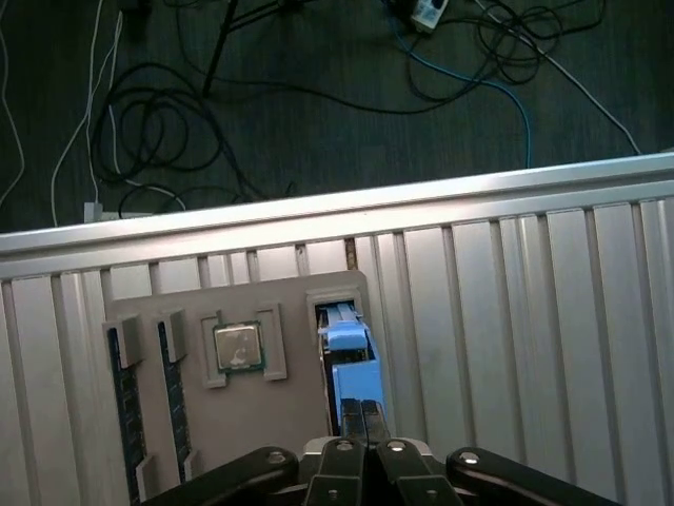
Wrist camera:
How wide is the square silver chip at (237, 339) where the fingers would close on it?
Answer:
approximately 3.3 cm
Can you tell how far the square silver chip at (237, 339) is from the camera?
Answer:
approximately 31.7 cm
